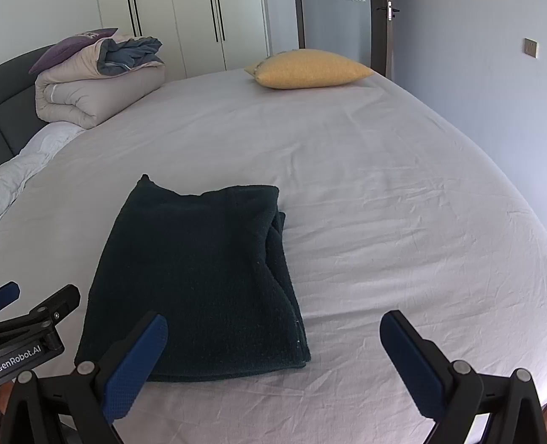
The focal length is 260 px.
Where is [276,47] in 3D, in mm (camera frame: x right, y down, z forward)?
(38, -1837, 2261)

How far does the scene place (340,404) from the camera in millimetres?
175

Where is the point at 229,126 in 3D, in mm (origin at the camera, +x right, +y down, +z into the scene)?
(-114, -251, 637)

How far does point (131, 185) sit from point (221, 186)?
0.21 m

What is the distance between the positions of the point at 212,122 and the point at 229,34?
1828 millimetres

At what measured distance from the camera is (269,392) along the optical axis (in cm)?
19.1

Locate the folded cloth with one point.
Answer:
(196, 282)

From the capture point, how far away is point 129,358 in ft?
0.23

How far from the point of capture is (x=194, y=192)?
43.0 centimetres

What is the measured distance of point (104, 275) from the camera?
23.8 centimetres

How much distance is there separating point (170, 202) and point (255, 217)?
0.435 ft

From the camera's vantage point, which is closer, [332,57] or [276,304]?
[276,304]

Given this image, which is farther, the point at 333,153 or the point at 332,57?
the point at 332,57

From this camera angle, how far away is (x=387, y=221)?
328 mm

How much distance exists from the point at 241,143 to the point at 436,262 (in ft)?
1.49

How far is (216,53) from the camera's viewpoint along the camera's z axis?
1936mm

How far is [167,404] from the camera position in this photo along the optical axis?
18.3cm

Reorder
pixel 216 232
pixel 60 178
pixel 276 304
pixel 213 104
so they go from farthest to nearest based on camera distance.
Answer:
1. pixel 213 104
2. pixel 60 178
3. pixel 216 232
4. pixel 276 304
